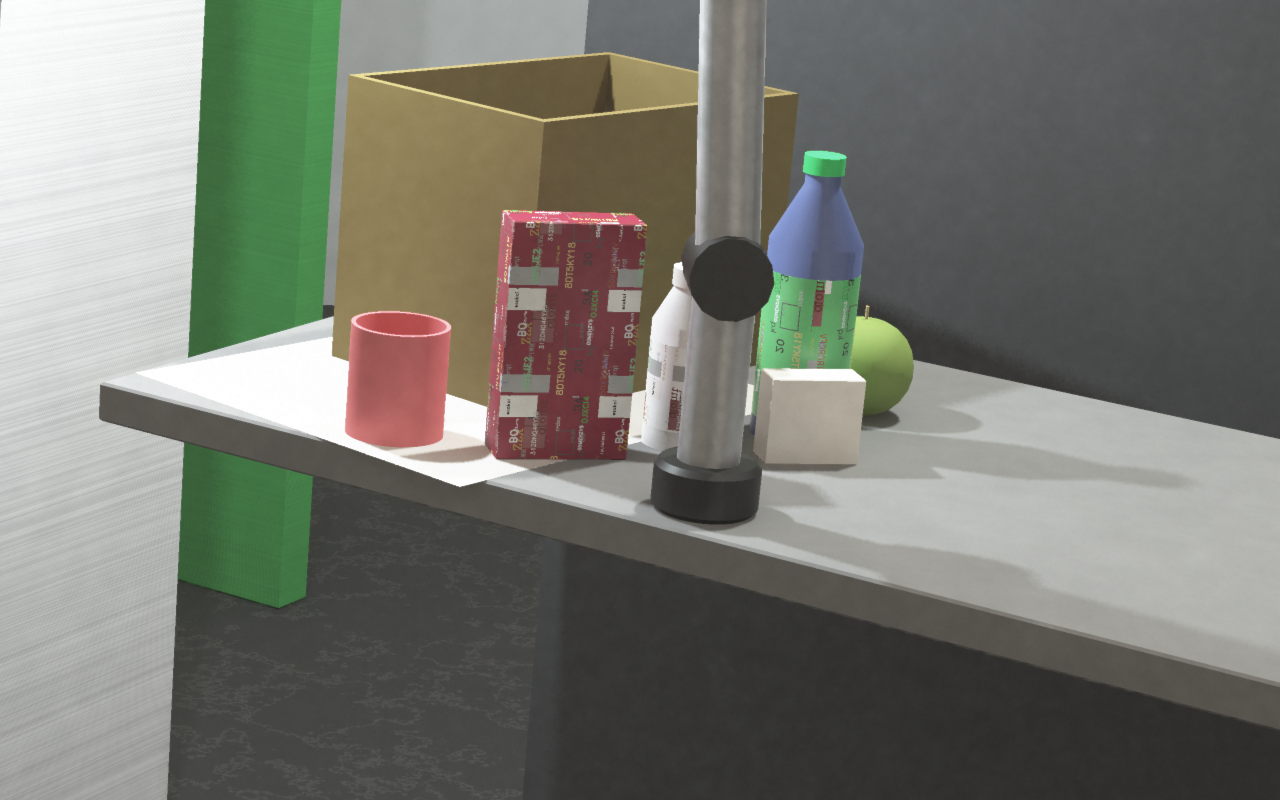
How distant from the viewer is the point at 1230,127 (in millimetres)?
2362

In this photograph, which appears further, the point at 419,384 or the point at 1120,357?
the point at 1120,357

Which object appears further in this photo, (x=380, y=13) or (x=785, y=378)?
(x=380, y=13)

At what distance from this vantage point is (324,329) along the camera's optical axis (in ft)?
7.569

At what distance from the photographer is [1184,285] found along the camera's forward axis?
94.76 inches

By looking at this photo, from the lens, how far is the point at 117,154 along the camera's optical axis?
2.614 meters

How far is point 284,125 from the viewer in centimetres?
351.9

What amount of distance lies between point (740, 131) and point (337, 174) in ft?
11.135

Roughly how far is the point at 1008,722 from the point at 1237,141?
1.848 ft

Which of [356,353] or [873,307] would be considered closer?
[356,353]

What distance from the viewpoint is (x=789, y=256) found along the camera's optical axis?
2.067 m

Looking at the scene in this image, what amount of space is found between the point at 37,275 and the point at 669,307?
75.5 cm

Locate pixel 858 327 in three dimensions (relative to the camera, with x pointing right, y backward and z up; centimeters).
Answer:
(16.5, -217.0, 5.5)

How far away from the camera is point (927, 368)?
7.733 ft

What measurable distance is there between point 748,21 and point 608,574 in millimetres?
1008

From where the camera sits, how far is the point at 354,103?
217.1cm

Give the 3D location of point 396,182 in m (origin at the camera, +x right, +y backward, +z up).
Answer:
(-0.182, -2.155, 0.163)

